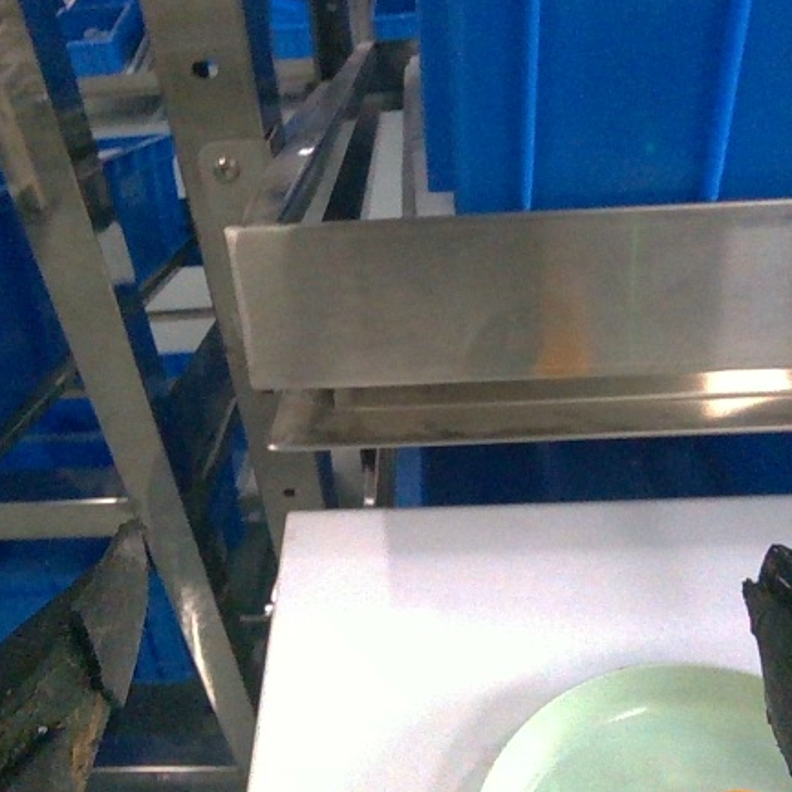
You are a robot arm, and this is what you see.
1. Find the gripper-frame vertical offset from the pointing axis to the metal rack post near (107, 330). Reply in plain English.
Move the gripper 4.1 inches down.
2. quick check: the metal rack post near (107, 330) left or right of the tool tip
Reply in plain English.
Hmm, left.
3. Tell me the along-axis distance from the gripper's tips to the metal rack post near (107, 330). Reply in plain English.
About 12.5 inches.
